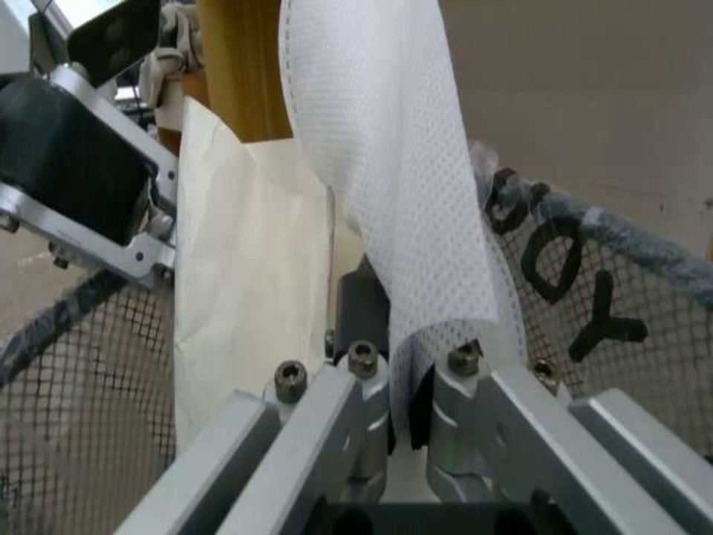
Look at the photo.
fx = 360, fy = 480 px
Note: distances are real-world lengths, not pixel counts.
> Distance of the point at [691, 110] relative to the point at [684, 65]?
7.2 cm
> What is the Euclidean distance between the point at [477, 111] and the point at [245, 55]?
85.4 cm
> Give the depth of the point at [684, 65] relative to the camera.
76.9 cm
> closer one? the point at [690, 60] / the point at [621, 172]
the point at [690, 60]
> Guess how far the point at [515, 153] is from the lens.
105.8 cm
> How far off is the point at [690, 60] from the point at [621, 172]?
20.0 cm
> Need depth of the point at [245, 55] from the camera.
134.3 cm
